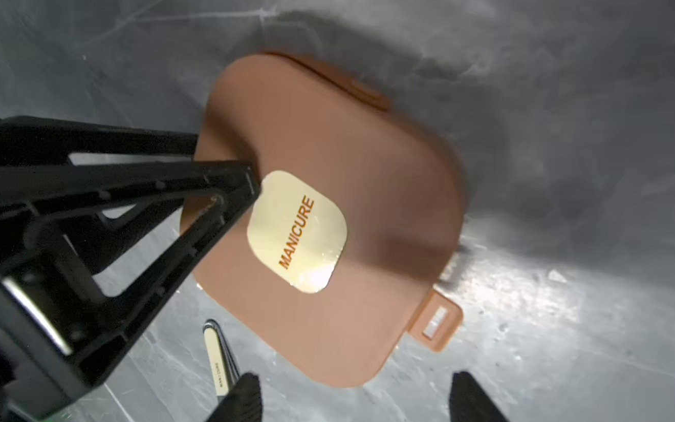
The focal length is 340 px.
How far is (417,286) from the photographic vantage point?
11.9cm

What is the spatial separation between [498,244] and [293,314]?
0.276 feet

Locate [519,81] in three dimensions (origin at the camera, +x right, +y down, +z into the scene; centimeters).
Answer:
(6.1, -4.0, 11.3)

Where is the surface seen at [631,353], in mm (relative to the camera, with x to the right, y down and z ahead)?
(103, 46, 122)

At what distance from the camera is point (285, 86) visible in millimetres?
120

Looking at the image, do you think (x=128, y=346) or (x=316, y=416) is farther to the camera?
(x=316, y=416)

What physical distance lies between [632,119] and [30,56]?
30.9cm

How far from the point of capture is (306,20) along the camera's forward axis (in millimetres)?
136

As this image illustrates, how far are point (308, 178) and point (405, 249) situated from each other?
0.041m

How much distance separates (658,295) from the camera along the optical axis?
114mm

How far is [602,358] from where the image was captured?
126mm

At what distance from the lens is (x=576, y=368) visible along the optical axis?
13.0cm

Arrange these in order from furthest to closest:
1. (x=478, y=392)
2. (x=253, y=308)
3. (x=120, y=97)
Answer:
(x=120, y=97)
(x=253, y=308)
(x=478, y=392)

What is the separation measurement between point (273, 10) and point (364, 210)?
88 millimetres

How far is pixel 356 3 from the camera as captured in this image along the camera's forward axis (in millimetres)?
127

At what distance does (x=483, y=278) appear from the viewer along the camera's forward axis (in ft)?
0.443

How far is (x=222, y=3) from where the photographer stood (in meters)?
0.149

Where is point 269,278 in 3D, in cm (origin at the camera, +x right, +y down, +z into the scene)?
(-2.8, 2.6, 14.3)

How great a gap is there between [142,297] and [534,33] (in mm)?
152

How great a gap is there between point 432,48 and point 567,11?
4.1 centimetres

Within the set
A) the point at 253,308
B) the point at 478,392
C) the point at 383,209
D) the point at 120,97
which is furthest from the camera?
the point at 120,97

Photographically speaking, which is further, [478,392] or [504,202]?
[504,202]

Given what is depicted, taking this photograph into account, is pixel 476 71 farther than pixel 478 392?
Yes
